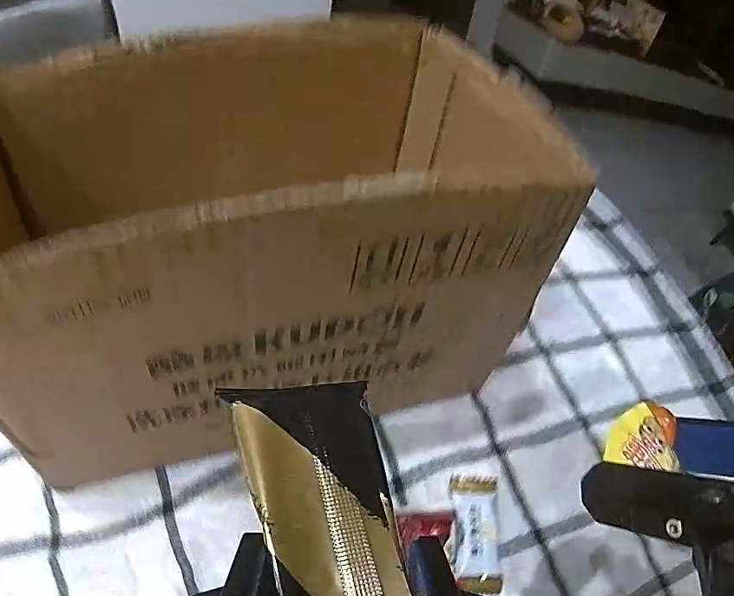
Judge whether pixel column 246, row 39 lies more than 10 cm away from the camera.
yes
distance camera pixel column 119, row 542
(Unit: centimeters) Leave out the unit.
20.9
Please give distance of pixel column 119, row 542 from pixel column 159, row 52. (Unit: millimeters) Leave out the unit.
233
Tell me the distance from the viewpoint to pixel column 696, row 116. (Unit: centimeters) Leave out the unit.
274.9
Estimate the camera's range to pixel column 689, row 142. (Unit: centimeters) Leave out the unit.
250.6
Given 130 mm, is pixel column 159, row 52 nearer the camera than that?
no
